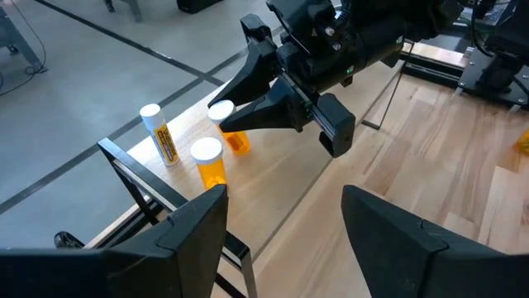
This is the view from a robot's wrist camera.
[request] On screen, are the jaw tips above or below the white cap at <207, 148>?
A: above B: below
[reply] B
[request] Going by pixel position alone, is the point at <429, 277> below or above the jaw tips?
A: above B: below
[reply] B
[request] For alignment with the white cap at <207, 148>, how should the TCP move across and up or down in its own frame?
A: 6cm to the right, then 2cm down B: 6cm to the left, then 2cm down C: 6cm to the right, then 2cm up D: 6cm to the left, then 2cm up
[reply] B
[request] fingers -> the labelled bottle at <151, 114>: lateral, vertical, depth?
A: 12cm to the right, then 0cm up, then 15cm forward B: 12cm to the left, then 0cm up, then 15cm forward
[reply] B
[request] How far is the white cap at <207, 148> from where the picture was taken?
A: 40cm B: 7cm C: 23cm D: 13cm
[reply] C
